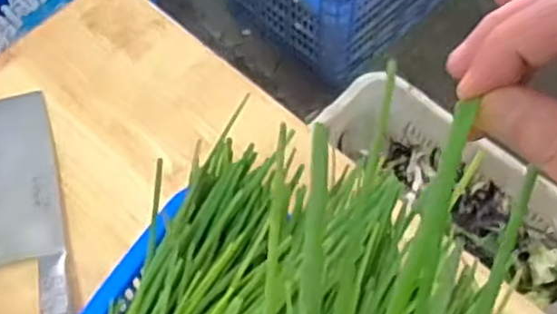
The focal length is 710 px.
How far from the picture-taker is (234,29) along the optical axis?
1.831 m

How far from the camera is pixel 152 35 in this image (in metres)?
0.870

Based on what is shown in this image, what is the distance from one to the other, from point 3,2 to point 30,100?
533mm

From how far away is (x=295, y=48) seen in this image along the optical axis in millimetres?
1669

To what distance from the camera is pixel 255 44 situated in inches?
70.91

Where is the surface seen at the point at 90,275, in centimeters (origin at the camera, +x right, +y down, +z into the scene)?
(-18.7, 11.6, 72.7)

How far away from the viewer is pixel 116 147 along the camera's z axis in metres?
0.803

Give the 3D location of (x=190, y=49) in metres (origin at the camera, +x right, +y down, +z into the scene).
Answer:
(-0.106, -0.131, 0.858)

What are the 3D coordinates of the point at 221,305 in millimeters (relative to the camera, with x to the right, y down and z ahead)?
(-44, 115, 568)

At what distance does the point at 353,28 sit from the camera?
60.00 inches

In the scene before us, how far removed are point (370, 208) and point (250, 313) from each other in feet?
0.422

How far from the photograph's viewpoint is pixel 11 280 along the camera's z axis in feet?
2.410

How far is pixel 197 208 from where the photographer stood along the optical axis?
0.594m

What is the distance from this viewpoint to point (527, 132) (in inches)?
8.88

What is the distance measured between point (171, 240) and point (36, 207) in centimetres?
24.9
